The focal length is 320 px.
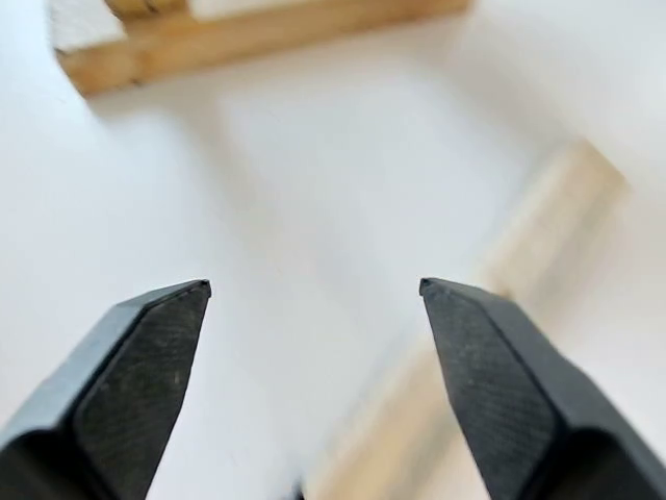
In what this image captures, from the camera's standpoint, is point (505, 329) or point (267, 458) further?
point (267, 458)

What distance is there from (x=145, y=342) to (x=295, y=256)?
0.305ft

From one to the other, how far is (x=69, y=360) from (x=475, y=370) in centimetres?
8.1

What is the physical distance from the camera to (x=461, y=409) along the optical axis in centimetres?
7.8

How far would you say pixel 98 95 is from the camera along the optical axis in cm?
17.0

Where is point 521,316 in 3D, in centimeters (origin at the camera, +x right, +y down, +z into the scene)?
(4.1, 1.0, 6.6)

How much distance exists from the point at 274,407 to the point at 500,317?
9.7 cm

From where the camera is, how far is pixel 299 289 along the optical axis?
14.9 cm

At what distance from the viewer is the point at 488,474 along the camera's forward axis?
6.5 cm

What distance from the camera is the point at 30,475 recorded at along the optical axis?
48 millimetres

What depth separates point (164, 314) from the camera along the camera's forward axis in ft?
0.25

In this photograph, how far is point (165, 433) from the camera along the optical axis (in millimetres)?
72

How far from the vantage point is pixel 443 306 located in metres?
0.09

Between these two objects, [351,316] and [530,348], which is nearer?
[530,348]

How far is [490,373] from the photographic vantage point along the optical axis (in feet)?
0.21

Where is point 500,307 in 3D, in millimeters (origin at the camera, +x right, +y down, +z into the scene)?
(38, 8, 68)

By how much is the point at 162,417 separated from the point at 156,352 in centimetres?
1.5

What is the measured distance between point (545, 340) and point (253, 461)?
110mm

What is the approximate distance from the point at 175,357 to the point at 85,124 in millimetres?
155

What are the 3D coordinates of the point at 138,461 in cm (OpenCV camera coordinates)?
(-3.7, 3.8, 6.2)

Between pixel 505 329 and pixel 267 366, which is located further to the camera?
pixel 267 366
